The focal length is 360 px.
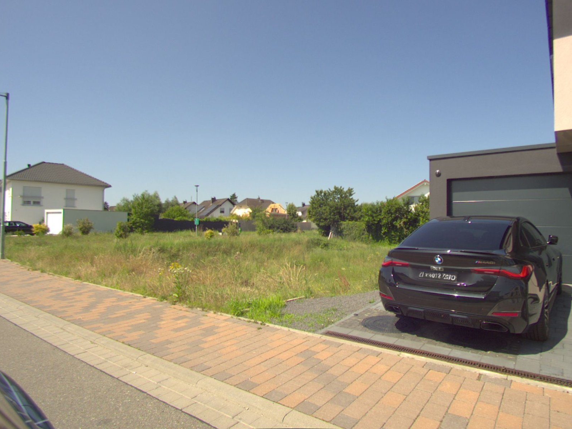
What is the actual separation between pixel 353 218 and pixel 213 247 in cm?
2640

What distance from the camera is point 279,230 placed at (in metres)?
49.7

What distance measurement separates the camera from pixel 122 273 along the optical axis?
364 inches

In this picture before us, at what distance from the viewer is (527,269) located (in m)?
3.58

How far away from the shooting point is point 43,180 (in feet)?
132

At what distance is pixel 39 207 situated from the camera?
132 feet

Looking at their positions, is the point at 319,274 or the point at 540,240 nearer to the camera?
the point at 540,240

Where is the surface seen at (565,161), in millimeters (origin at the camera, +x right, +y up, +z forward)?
(5516, 1020, 6880)

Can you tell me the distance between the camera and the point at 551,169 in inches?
277

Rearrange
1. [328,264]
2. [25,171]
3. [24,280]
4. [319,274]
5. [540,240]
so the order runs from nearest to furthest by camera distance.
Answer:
1. [540,240]
2. [24,280]
3. [319,274]
4. [328,264]
5. [25,171]

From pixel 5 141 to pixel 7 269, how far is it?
5756mm

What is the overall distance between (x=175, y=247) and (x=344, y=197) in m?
29.1

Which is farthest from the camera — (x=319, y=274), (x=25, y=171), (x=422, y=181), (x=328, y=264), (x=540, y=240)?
(x=422, y=181)

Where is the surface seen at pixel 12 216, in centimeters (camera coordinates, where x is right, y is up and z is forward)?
(-2886, -22, 3854)

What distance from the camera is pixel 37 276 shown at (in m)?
9.91

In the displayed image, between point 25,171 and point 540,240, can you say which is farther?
point 25,171

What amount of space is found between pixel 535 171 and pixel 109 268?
10533mm

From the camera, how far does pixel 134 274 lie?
32.2ft

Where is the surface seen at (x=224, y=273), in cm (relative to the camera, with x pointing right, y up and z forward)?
(-307, -289, 1807)

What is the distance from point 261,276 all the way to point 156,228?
3204 cm

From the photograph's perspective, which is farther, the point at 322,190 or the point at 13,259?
the point at 322,190

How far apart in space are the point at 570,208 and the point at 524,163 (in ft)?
3.97

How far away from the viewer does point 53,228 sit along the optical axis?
36.4 meters
